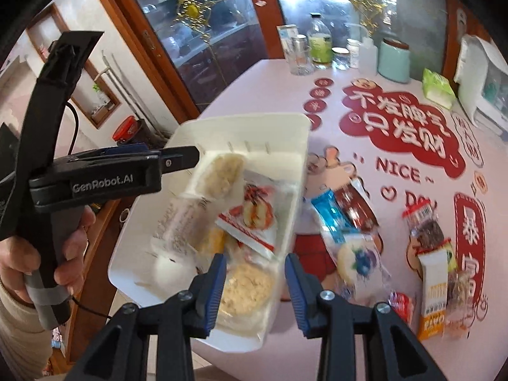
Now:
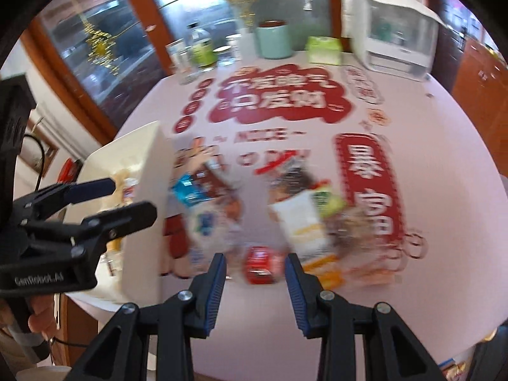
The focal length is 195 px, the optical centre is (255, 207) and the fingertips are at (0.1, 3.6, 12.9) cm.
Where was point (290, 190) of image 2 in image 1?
[427, 241]
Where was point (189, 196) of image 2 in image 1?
[336, 219]
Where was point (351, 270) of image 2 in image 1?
[449, 324]
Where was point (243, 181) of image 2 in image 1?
[385, 218]
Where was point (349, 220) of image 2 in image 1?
[462, 283]
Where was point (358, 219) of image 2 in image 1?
[466, 283]
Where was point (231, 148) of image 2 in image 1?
[370, 173]
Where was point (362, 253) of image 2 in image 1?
[457, 310]
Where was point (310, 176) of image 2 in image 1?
[441, 232]
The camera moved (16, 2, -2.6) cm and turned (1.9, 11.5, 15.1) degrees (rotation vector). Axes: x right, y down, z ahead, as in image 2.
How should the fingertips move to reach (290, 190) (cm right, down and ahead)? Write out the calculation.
Same point in image 1: (427, 241)
Lens distortion: too large to triangulate
Depth by eye ≈ 26.3 cm
Right of the camera ≈ 4.8 cm
Down from the camera ≈ -2.5 cm
Offset = (right, down, depth) − fingertips = (4.8, -2.5, 26.3) − (0.1, 3.6, 12.9) = (4.7, -6.1, 13.4) cm
Would closing now pinch that exact spot? no
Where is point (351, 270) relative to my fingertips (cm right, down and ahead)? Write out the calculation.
Same point in image 1: (449, 324)
Lens distortion: too large to triangulate
Depth by eye ≈ 20.3 cm
Right of the camera ≈ 11.4 cm
Down from the camera ≈ 7.4 cm
Offset = (right, down, depth) − fingertips = (11.4, 7.4, 20.3) − (0.1, 3.6, 12.9) = (11.3, 3.8, 7.4) cm
Would closing now pinch that exact spot? no
